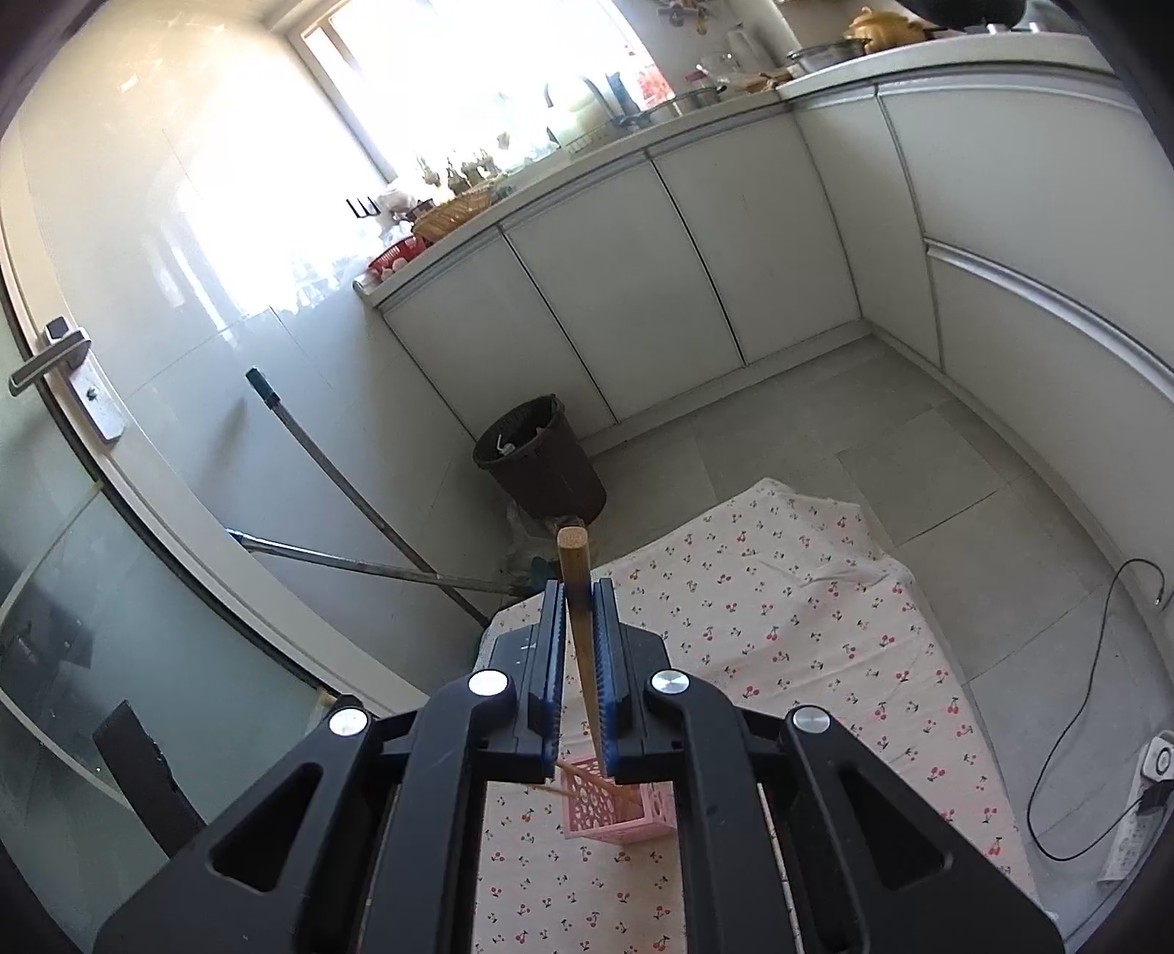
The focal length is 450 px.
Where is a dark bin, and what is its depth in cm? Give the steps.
Location: (548, 472)
Edge pixels: (504, 488), (582, 450)
Apparent size = sqrt((582 - 504)**2 + (488 - 450)**2) = 87 px
Real size ~ 21.2 cm
Depth = focal length * real size / apparent size = 450 * 21.2 / 87 = 109.7 cm
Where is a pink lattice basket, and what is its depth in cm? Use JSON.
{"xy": [593, 813], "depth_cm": 32.4}
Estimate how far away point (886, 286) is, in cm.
83.1
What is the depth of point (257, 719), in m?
0.354
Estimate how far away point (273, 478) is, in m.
0.614
